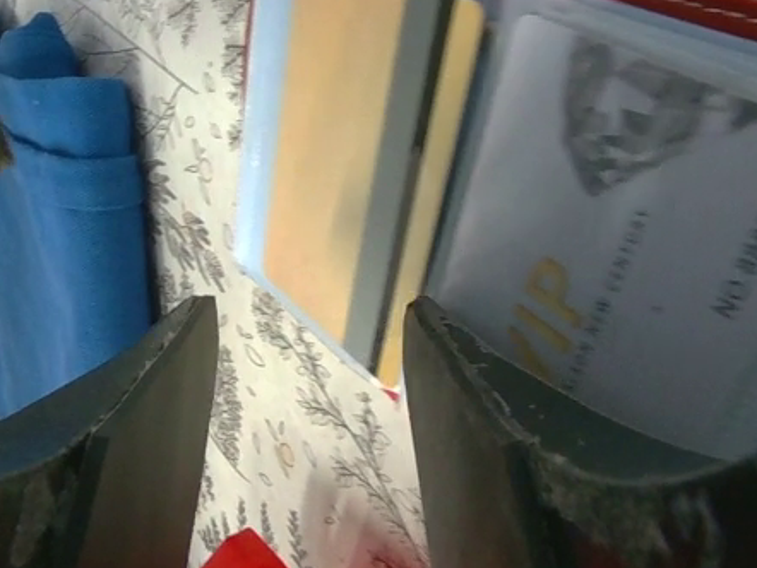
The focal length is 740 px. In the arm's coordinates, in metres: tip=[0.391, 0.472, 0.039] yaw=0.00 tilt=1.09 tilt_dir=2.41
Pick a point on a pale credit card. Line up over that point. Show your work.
Pale credit card: pixel (660, 177)
Going straight down, the gripper lands at: (382, 290)
Error right in the picture ~ 0.060 m
Error up in the picture ~ 0.033 m
Picture right, in the arm's axes = (cos(yaw), sin(yaw)) = (cos(0.00), sin(0.00)) = (1.000, 0.000)
Picture up, in the arm's axes = (-sin(yaw), cos(yaw)) = (0.000, 1.000)
Move = error right * picture right + error up * picture up = 0.060 * (1.000, 0.000) + 0.033 * (0.000, 1.000) = (0.060, 0.033) m
Goal = tip + move = (0.391, 0.472) + (0.060, 0.033) = (0.451, 0.505) m
Length of the move = sqrt(0.060**2 + 0.033**2) = 0.068 m
Lined up already (within 0.02 m)? 0.068 >= 0.02, so no
